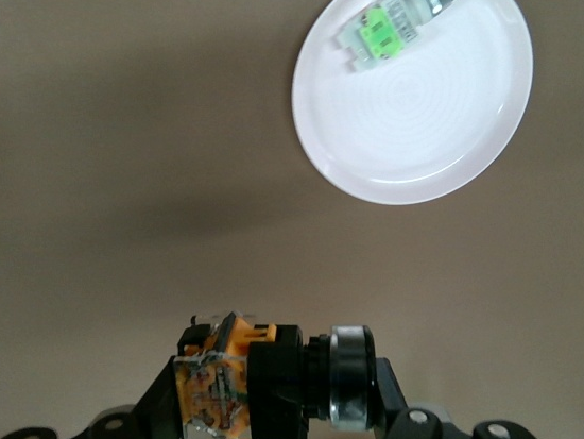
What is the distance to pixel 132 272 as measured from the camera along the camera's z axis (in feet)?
1.368

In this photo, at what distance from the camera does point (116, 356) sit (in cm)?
47.2

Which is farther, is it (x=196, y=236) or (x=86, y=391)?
(x=86, y=391)

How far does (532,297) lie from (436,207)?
166mm

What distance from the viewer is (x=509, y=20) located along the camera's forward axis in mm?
293

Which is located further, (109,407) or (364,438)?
(364,438)

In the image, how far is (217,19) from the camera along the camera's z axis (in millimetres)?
306

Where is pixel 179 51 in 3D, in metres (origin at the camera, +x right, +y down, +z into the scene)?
(-0.086, -0.128, 0.317)

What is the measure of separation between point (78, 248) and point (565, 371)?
22.76 inches

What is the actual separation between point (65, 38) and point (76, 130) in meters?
0.071

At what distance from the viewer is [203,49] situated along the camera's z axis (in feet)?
1.039

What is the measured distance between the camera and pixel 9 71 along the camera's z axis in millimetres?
325

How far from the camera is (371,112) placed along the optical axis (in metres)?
0.338

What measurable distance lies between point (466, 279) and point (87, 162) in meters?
0.382

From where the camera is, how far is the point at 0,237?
397mm

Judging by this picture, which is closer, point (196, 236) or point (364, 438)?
point (196, 236)

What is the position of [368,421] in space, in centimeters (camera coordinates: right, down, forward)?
(2.5, 6.7, 13.4)
